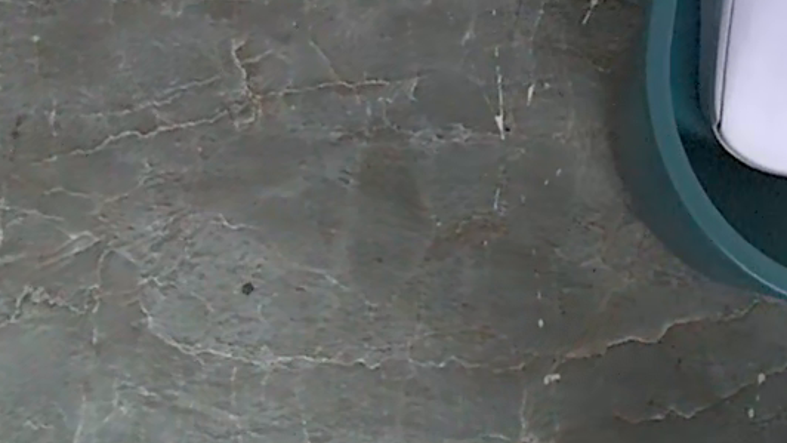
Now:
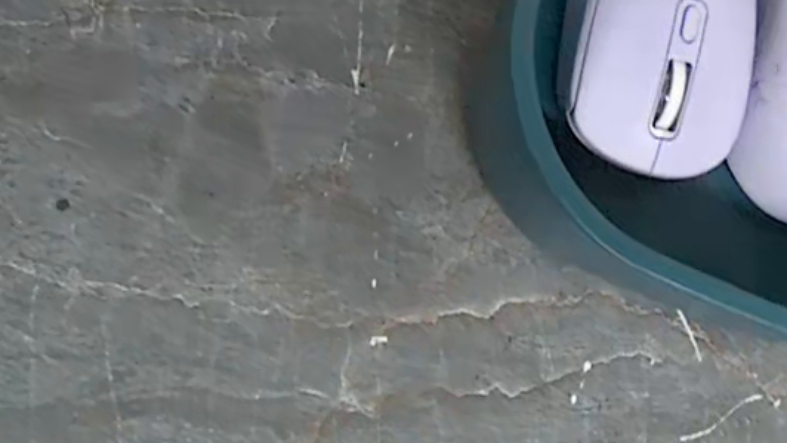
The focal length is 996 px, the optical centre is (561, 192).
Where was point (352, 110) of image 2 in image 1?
[501, 156]
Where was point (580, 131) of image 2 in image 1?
[729, 143]
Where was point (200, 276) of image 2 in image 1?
[378, 339]
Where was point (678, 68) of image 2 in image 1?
out of view
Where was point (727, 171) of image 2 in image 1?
out of view
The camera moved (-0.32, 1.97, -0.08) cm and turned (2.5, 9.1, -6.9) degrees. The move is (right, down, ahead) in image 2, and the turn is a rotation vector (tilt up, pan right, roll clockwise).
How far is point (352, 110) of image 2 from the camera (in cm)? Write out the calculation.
Same point in image 1: (501, 156)
Lens distortion: small
Corrected for the turn = (501, 156) rotated by (-2.5, -9.1, 6.9) degrees = (342, 182)
Shift in y = 182 - 110 = 72 px
Pixels from centre = 182 - 192 = -10 px
Depth = (focal length * move down - pixels from centre * move ahead) / shift = (996 * 1.97 - (-10) * (-0.08)) / 72 = (1962.12 - 0.8) / 72 = 1961.32 / 72 = 27.2 cm
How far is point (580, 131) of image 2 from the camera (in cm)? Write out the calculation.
Same point in image 1: (729, 143)
Lens distortion: small
Corrected for the turn = (729, 143) rotated by (-2.5, -9.1, 6.9) degrees = (572, 198)
Shift in y = 198 - 131 = 67 px
Pixels from centre = 198 - 192 = 6 px
Depth = (focal length * move down - pixels from centre * move ahead) / shift = (996 * 1.97 - 6 * (-0.08)) / 67 = (1962.12 - (-0.48)) / 67 = 1962.6 / 67 = 29.3 cm
